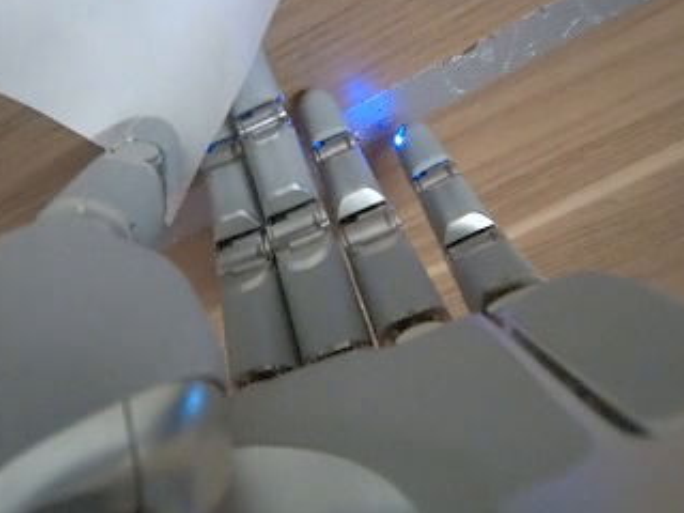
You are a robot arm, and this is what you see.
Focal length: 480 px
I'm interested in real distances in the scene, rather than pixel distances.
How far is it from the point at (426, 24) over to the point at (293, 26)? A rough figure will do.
5 centimeters.
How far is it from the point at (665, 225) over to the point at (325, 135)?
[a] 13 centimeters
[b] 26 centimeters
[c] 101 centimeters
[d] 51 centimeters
b
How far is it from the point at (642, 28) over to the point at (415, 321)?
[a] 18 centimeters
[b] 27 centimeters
a
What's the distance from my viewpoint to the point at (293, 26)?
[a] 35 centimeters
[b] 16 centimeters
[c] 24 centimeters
b
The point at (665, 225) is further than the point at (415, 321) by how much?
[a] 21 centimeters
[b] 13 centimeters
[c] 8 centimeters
a
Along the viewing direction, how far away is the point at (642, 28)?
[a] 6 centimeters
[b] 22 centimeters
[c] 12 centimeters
b
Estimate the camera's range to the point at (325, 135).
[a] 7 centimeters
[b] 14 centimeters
b
